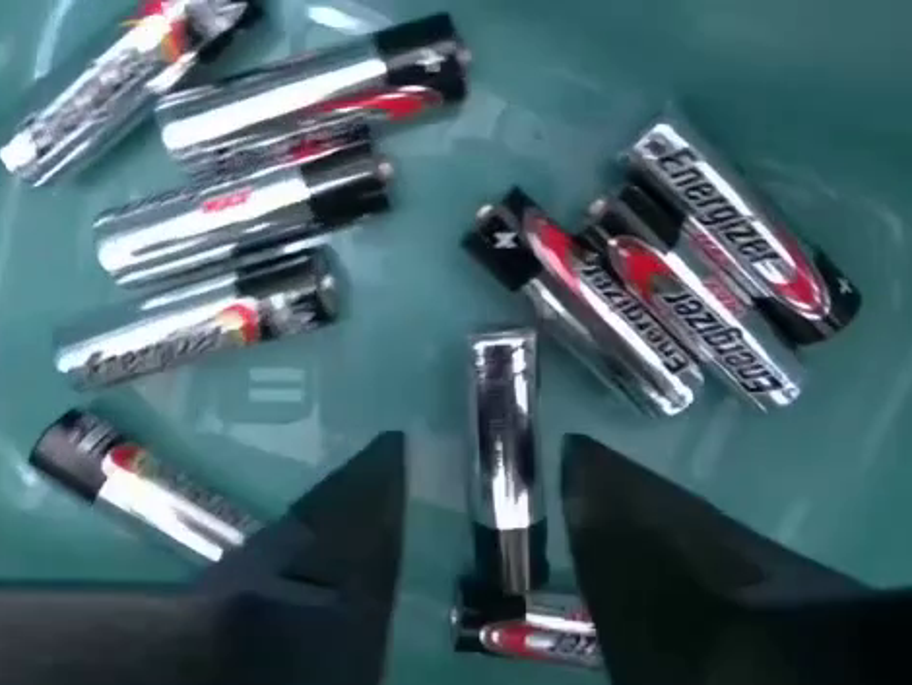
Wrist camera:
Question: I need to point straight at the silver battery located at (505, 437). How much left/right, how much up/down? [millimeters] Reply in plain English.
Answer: Shift it 3 mm to the right and 2 mm up.

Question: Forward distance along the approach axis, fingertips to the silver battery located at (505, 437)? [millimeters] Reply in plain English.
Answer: 7 mm along the approach axis.

